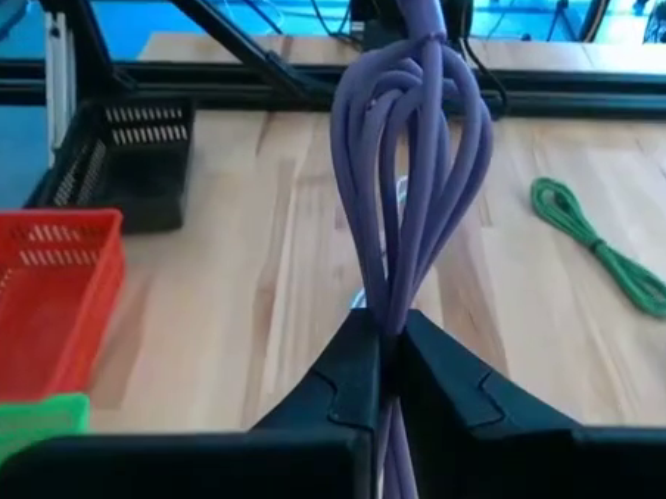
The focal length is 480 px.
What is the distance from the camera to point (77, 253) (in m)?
0.387

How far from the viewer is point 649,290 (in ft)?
1.234

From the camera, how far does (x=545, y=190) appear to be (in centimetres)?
45.2

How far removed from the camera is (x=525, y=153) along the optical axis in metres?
0.500

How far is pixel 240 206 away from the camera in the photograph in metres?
0.453

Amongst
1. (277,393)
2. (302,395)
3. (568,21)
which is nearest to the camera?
(302,395)

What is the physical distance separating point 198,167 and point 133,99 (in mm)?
97

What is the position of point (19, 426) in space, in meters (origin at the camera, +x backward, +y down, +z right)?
(-0.271, 0.099, -0.176)

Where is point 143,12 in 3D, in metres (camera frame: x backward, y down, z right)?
(-2.587, -1.283, -1.023)

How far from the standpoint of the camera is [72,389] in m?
0.310

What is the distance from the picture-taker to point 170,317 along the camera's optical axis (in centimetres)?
37.6

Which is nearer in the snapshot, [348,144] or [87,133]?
[348,144]

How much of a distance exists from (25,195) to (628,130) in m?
1.807

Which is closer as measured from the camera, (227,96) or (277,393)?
(277,393)

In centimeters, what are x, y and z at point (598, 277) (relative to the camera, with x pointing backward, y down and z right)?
(-39.4, 2.4, 22.4)

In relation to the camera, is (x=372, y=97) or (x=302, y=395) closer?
(x=302, y=395)

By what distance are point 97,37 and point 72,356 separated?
1.209 ft

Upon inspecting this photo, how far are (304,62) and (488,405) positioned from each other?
1.947 feet

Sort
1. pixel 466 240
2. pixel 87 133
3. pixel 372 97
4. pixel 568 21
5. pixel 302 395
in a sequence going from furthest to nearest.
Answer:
pixel 568 21 → pixel 87 133 → pixel 466 240 → pixel 372 97 → pixel 302 395

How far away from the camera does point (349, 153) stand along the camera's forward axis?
10.0cm

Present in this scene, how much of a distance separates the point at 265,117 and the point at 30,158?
1648mm

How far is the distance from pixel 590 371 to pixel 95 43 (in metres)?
0.558

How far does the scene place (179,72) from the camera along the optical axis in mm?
577
